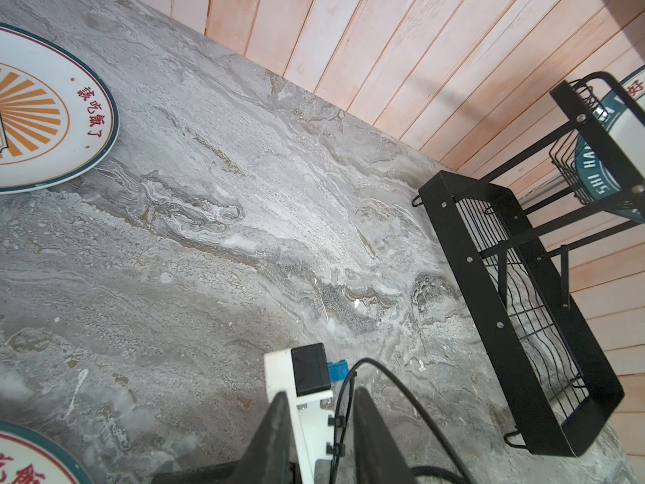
(1) Say whether the spot at 247,202 is located less than 20 cm from the camera that shot this. True or false?
Solution: False.
(2) Measure the straight-line distance from the spot at 313,335 to the spot at 464,112.
Solution: 55.9 cm.
(3) Could you check if the spot at 313,335 is closer to the camera than 14 cm? True or false?
Solution: False.
(4) Does the spot at 292,234 or the spot at 464,112 sit farther from the camera?
Solution: The spot at 464,112.
(5) Let me know the depth of the spot at 262,16.
Solution: 44.0 cm.
